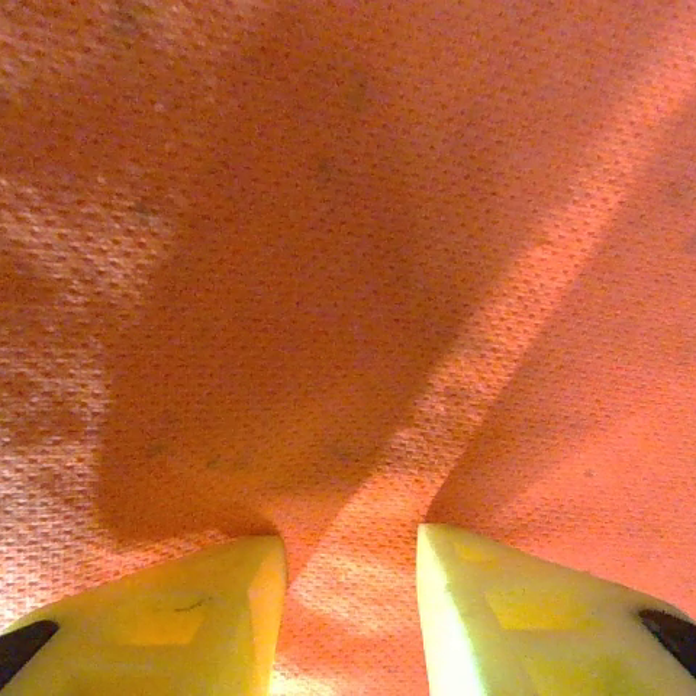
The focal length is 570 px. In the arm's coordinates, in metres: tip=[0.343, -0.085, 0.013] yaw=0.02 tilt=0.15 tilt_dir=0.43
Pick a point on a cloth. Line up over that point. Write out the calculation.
Cloth: pixel (338, 274)
Spot straight below the gripper: (346, 555)
Gap right in the image ~ -0.001 m
Gap up in the image ~ 0.049 m
Image right, in the arm's axes = (cos(yaw), sin(yaw)) = (cos(0.02), sin(0.02)) = (1.000, 0.020)
Image up, in the arm's axes = (-sin(yaw), cos(yaw)) = (-0.020, 1.000)
Move = gap right * image right + gap up * image up = -0.001 * (1.000, 0.020) + 0.049 * (-0.020, 1.000) = (-0.002, 0.049) m
New position = tip + move = (0.343, -0.085) + (-0.002, 0.049) = (0.341, -0.036) m
Length of the move = sqrt((-0.002)**2 + 0.049**2) = 0.049 m
Already lined up (within 0.02 m)? 0.049 >= 0.02, so no
